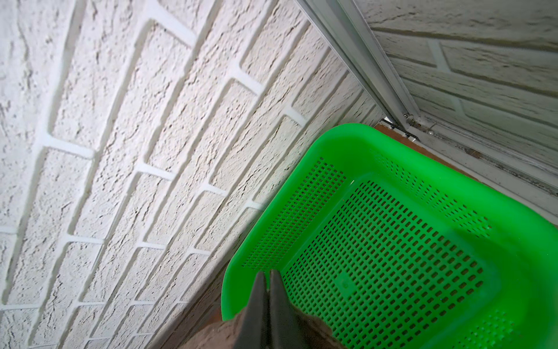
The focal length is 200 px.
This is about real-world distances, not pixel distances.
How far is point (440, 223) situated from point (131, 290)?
54.1 centimetres

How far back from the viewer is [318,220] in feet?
1.163

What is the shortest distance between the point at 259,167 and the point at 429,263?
25.9cm

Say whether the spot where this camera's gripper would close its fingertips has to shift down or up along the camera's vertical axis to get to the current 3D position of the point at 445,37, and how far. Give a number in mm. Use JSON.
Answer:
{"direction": "up", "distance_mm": 155}

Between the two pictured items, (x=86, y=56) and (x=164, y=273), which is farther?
(x=164, y=273)

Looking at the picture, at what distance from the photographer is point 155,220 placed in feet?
1.061

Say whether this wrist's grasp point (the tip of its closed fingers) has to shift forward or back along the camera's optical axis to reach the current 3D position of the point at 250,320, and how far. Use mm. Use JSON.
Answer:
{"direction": "back", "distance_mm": 27}

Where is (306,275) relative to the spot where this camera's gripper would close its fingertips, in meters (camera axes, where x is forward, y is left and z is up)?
(0.255, -0.060, -0.122)

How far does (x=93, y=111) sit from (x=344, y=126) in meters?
0.307

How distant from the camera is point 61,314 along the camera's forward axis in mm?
366

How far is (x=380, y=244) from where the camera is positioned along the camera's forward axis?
0.282m

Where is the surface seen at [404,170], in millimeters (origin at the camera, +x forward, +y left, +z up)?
(214, -145, 2)

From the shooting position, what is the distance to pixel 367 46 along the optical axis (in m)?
0.238

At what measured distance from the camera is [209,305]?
1.749 feet

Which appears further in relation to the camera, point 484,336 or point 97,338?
point 97,338

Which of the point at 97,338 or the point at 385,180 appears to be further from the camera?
the point at 97,338

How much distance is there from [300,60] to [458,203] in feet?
0.743

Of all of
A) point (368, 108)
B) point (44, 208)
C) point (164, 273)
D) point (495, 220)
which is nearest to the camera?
point (495, 220)

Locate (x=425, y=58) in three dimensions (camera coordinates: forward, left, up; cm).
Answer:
(20.3, -16.0, 11.0)

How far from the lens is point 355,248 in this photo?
302 millimetres

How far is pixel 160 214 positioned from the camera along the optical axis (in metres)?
0.320

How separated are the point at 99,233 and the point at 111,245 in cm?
3.2

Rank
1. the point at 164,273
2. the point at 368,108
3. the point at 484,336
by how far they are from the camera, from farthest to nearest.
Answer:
the point at 164,273, the point at 368,108, the point at 484,336

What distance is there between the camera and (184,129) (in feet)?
0.855

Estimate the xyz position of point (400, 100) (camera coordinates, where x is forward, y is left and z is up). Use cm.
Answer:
(30.5, -20.1, 10.5)

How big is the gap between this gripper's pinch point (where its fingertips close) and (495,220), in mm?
180

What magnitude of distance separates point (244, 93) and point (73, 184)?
24.5 centimetres
